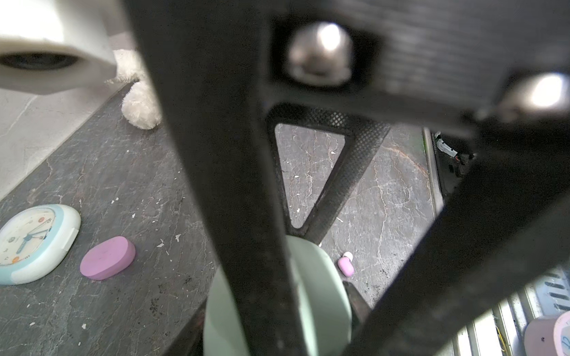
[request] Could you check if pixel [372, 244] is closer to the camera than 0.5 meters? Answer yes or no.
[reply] yes
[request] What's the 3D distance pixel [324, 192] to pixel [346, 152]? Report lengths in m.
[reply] ~0.020 meters
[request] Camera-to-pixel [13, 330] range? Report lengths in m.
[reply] ~0.284 meters
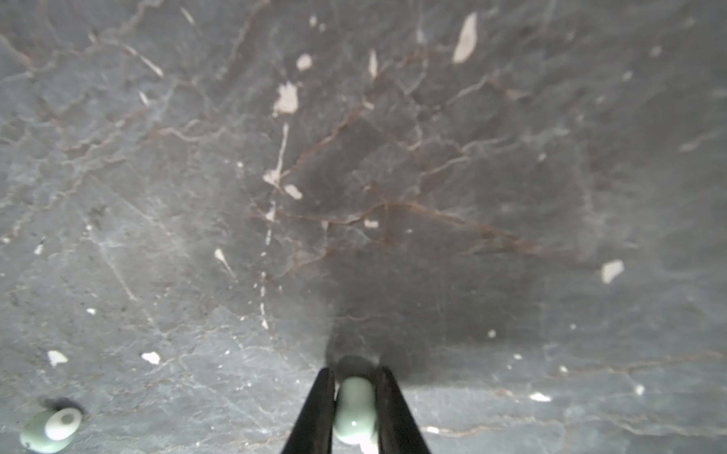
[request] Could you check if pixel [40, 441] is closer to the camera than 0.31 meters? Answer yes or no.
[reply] yes
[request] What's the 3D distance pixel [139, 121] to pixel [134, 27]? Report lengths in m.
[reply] ~0.019 meters
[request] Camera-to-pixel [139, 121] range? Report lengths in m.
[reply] ~0.066 meters
